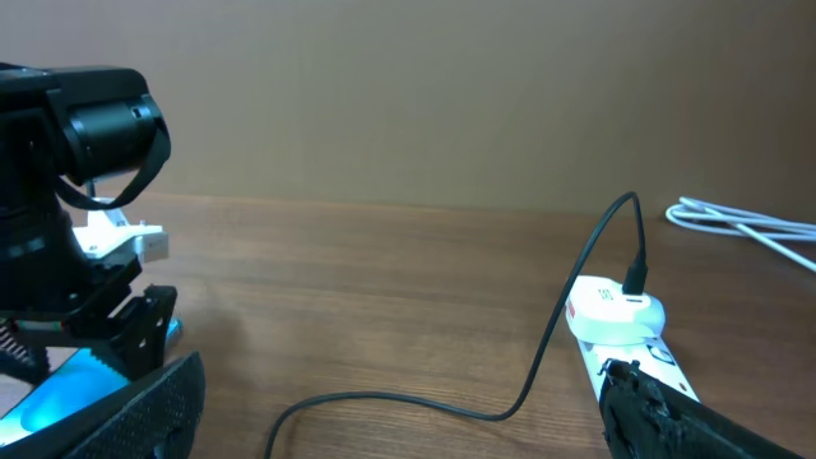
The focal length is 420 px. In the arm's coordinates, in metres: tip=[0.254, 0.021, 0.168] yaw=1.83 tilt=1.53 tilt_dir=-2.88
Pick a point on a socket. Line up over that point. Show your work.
Socket: pixel (626, 318)
Spot straight below the gripper: below the image
Gap right in the image ≈ 0.173 m
Gap up in the image ≈ 0.187 m
Image right, in the arm's axes = (cos(yaw), sin(yaw)) = (cos(1.83), sin(1.83)) = (-0.256, 0.967)
Image up, in the arm's axes = (-sin(yaw), cos(yaw)) = (-0.967, -0.256)
Move = gap right · image right + gap up · image up = 0.173 · (-0.256, 0.967) + 0.187 · (-0.967, -0.256) = (-0.225, 0.119) m
Goal = tip + move = (0.254, 0.021) + (-0.225, 0.119) = (0.029, 0.140) m
Distance to move = √((-0.225)² + 0.119²) = 0.255 m
Lined up already (within 0.02 m)? 0.255 ≥ 0.02, so no
